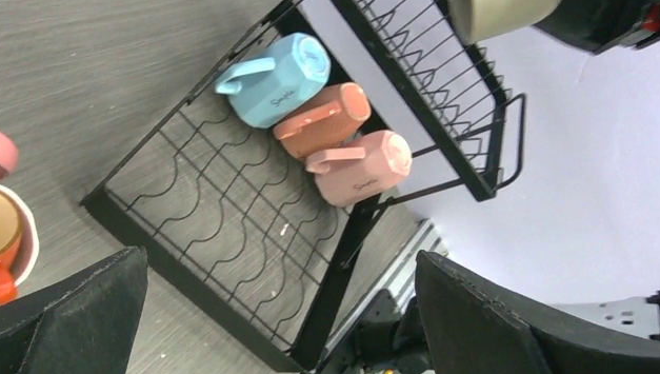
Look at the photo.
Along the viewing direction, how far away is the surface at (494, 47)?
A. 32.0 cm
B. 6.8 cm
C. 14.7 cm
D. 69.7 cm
D
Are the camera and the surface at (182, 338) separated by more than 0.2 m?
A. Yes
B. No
A
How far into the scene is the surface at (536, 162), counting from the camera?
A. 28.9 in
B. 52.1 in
A
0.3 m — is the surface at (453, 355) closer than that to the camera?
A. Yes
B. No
A
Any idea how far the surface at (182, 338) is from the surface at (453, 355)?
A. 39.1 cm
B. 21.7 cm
A
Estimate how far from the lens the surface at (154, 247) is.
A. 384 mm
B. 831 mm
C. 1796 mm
A
